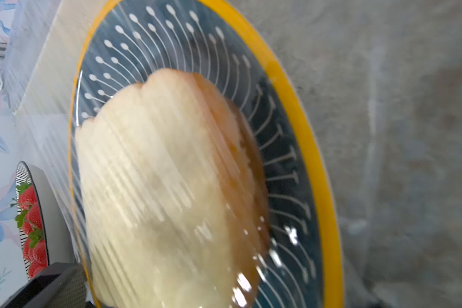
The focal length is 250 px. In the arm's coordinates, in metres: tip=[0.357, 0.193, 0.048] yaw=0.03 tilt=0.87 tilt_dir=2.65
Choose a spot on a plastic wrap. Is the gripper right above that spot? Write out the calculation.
Plastic wrap: pixel (184, 170)
Spot straight below the gripper: (209, 281)
Error right in the picture ≈ -0.011 m
Error up in the picture ≈ 0.039 m
Picture right, in the arm's axes = (cos(yaw), sin(yaw)) = (cos(0.03), sin(0.03)) = (1.000, 0.030)
Picture up, in the arm's axes = (-sin(yaw), cos(yaw)) = (-0.030, 1.000)
Move = error right · picture right + error up · picture up = -0.011 · (1.000, 0.030) + 0.039 · (-0.030, 1.000) = (-0.012, 0.039) m
Goal = tip + move = (0.357, 0.193) + (-0.012, 0.039) = (0.345, 0.232) m
Distance to move = √((-0.012)² + 0.039²) = 0.041 m
Lined up (within 0.02 m)? 0.041 ≥ 0.02, so no
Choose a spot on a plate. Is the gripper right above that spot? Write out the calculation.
Plate: pixel (164, 23)
Spot straight below the gripper: (209, 281)
Error right in the picture ≈ -0.030 m
Error up in the picture ≈ 0.098 m
Picture right, in the arm's axes = (cos(yaw), sin(yaw)) = (cos(0.03), sin(0.03)) = (1.000, 0.030)
Picture up, in the arm's axes = (-sin(yaw), cos(yaw)) = (-0.030, 1.000)
Move = error right · picture right + error up · picture up = -0.030 · (1.000, 0.030) + 0.098 · (-0.030, 1.000) = (-0.033, 0.097) m
Goal = tip + move = (0.357, 0.193) + (-0.033, 0.097) = (0.324, 0.290) m
Distance to move = √((-0.033)² + 0.097²) = 0.102 m
Lined up (within 0.02 m)? 0.102 ≥ 0.02, so no
